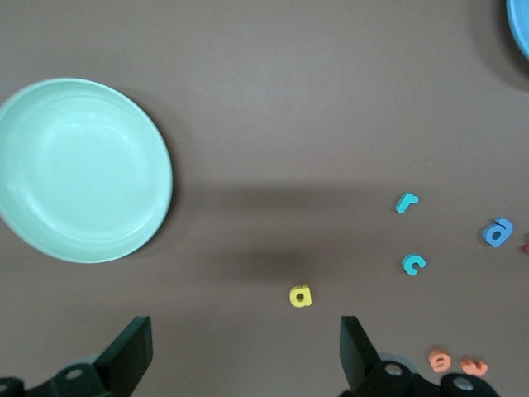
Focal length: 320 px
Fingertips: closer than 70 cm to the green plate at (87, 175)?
yes
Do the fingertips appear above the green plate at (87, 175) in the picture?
no
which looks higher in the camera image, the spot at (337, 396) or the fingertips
the fingertips
